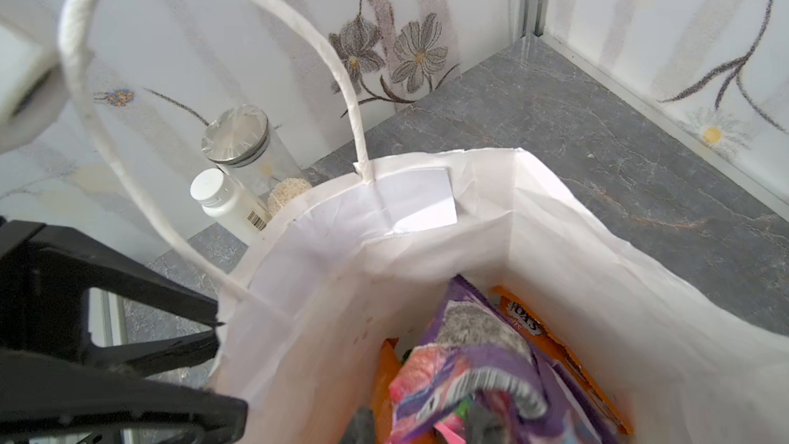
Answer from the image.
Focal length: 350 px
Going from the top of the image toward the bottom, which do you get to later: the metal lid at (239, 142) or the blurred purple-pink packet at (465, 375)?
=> the blurred purple-pink packet
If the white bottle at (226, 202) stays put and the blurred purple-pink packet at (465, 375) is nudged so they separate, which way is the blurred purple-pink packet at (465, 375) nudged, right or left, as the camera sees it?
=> right
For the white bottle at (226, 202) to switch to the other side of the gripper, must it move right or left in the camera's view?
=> right
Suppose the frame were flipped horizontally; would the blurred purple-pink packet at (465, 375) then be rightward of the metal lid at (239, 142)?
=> no
